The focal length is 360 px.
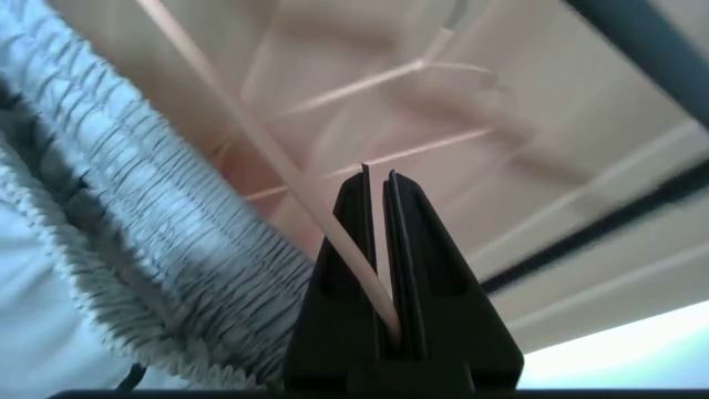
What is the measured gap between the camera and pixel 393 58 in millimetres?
392

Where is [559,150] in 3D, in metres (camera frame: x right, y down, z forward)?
(0.296, -0.072, 0.513)

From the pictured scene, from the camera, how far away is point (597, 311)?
35.56 inches

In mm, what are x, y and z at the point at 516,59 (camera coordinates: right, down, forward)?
(180, -156, 395)

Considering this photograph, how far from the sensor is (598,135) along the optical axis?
494 millimetres

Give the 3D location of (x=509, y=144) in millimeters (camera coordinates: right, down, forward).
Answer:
(217, -78, 502)

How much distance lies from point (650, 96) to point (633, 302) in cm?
62.3

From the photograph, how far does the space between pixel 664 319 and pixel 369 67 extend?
966 mm

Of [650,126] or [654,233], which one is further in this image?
[654,233]

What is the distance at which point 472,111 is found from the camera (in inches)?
17.93

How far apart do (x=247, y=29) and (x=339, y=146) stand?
7.58 inches

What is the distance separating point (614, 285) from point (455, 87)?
0.694m

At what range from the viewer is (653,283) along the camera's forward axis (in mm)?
795

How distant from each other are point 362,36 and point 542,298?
2.623 feet

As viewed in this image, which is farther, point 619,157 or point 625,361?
point 625,361

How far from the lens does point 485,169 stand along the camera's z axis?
21.34 inches

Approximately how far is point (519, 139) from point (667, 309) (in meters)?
0.719

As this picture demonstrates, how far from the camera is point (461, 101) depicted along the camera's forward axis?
0.442 metres

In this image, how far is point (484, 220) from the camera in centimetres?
64.3

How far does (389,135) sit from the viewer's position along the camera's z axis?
0.490 meters

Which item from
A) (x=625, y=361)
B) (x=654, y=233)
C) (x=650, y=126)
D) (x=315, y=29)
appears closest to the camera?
(x=315, y=29)

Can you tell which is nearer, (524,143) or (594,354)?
(524,143)

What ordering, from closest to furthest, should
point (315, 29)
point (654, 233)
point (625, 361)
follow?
point (315, 29) → point (654, 233) → point (625, 361)
